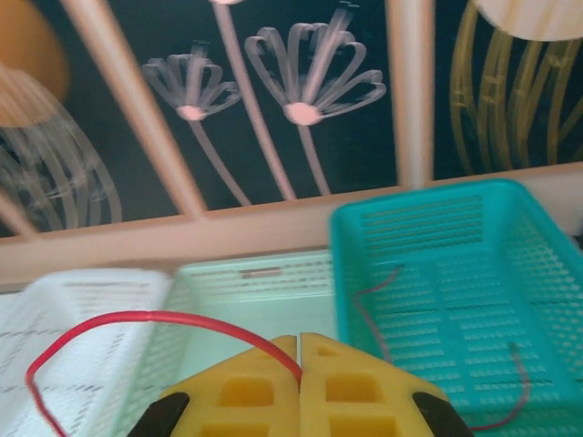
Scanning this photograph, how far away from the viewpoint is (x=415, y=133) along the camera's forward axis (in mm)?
467

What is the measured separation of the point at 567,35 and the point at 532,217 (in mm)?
201

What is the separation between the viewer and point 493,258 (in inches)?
20.21

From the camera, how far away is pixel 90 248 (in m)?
0.678

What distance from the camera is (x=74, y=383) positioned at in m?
0.527

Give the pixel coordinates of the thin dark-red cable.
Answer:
(363, 314)

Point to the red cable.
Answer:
[138,317]

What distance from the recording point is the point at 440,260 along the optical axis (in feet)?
1.756

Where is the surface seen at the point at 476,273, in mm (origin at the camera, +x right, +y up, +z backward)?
(261, -72, -502)

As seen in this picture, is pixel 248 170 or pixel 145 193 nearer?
pixel 248 170

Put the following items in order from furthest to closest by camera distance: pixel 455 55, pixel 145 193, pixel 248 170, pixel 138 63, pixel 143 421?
pixel 145 193
pixel 248 170
pixel 138 63
pixel 455 55
pixel 143 421

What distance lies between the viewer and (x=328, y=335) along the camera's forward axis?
48.9 centimetres

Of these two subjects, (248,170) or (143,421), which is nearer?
(143,421)

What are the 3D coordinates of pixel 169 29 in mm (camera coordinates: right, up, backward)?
(-141, 224, -414)

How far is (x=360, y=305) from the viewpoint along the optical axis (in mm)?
461

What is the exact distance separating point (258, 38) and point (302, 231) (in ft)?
0.970

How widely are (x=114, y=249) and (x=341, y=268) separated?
456 mm

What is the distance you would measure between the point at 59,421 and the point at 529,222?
0.673 metres

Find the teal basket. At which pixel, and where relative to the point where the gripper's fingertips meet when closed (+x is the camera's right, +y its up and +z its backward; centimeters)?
(437, 274), offset (21.0, -4.1, -42.6)

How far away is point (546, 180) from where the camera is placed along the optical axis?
49.0 cm
